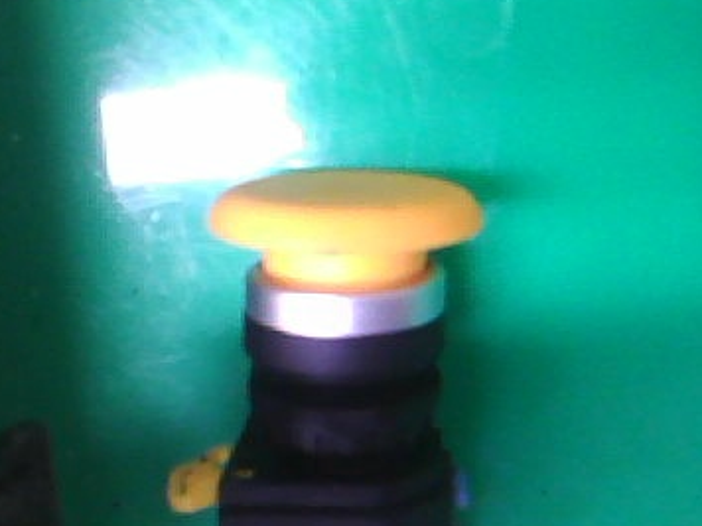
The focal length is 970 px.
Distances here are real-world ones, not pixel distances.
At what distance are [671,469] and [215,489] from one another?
78 millimetres

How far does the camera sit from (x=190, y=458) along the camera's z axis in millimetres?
169

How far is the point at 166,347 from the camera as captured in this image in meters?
0.17

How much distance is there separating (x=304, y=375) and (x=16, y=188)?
0.207 feet

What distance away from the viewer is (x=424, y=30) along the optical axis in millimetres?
158

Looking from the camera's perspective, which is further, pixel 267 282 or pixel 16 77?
pixel 16 77

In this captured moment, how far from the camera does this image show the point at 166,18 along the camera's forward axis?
0.16 meters

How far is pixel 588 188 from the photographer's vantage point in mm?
160

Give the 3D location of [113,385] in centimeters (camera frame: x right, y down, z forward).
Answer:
(-4.0, 2.1, 16.8)

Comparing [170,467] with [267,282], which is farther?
[170,467]

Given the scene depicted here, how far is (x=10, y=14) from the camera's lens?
158 mm

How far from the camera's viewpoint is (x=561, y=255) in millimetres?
162

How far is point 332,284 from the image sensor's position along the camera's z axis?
13.2 centimetres

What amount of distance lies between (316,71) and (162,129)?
27mm

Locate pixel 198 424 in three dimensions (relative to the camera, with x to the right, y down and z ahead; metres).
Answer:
(-0.026, 0.028, 0.169)

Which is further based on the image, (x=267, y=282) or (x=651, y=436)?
(x=651, y=436)

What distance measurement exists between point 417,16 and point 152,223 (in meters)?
0.06

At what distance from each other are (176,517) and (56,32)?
0.275 ft

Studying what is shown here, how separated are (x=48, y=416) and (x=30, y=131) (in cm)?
4.8

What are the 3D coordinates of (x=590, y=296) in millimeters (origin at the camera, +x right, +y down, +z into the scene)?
(40, 6, 163)

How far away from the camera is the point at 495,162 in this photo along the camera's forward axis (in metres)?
0.16
